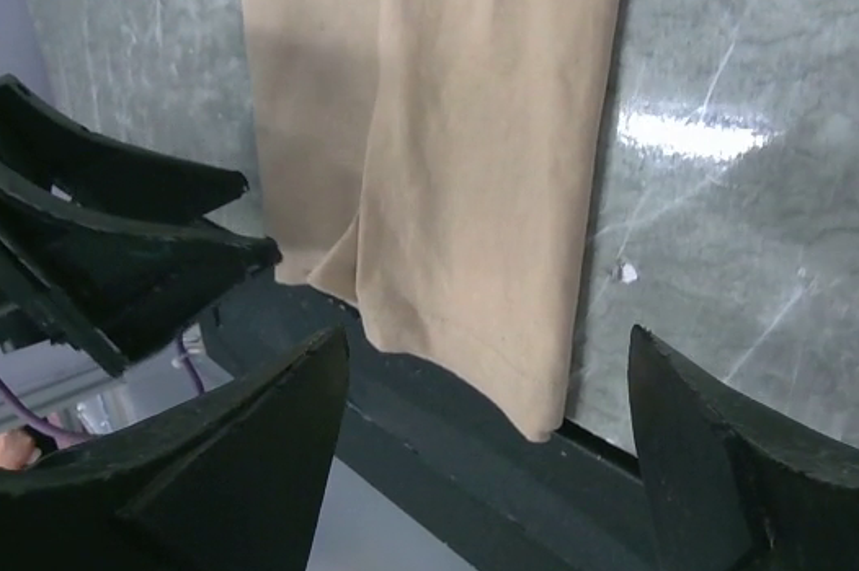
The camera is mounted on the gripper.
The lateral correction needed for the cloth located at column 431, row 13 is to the left.
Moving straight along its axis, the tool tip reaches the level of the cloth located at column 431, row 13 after 14 centimetres.
